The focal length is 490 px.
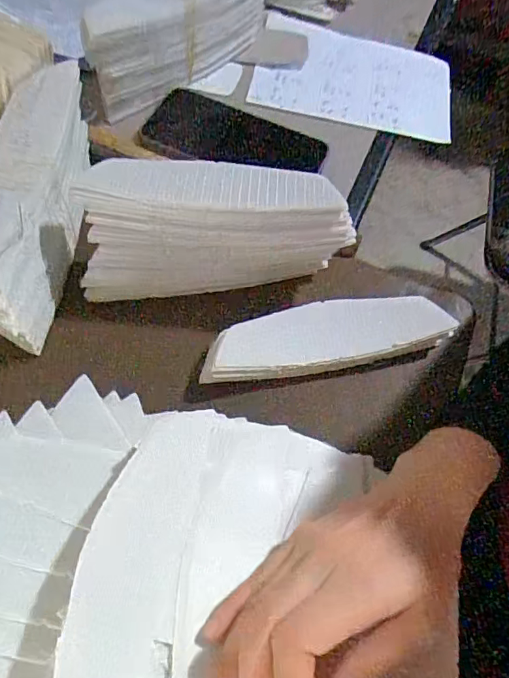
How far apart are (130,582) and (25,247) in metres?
0.23

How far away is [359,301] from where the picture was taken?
0.38 m

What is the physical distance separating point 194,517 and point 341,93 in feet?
1.45

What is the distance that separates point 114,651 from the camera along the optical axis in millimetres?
227

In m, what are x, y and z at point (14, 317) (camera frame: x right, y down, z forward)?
(-0.160, -0.014, 0.331)

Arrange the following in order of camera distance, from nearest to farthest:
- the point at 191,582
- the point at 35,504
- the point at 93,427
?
the point at 191,582
the point at 35,504
the point at 93,427

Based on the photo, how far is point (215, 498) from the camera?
11.37 inches

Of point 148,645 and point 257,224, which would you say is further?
point 257,224

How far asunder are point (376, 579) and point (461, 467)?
112 mm

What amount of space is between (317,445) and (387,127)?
340mm

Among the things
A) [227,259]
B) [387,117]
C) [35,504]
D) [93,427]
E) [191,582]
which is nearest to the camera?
[191,582]

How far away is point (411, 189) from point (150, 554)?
1.46 m

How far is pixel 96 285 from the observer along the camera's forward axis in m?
0.38

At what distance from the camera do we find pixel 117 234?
13.98 inches

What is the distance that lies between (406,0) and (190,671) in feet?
2.39

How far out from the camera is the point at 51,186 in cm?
36.3

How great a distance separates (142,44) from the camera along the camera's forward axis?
0.44m

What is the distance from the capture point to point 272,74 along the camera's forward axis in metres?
0.53

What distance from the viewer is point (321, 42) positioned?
1.871 ft

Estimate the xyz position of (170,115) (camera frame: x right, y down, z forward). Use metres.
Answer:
(-0.074, -0.195, 0.446)

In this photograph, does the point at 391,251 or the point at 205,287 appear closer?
the point at 205,287

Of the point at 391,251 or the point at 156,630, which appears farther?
the point at 391,251

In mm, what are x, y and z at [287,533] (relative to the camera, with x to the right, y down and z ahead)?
(19, 115, 283)
